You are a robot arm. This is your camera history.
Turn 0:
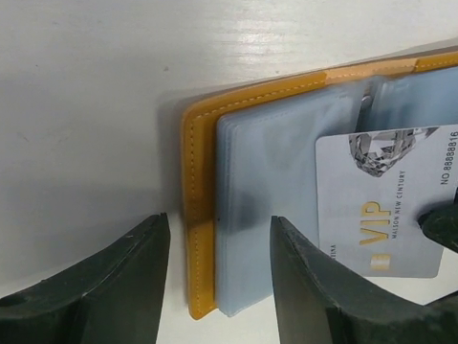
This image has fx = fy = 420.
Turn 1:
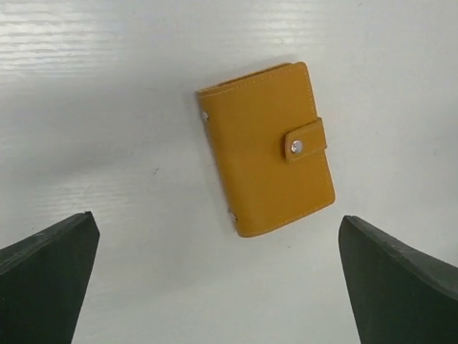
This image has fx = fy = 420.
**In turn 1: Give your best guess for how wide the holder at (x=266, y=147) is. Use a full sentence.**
The holder at (x=266, y=147) is approximately 78 millimetres in width.

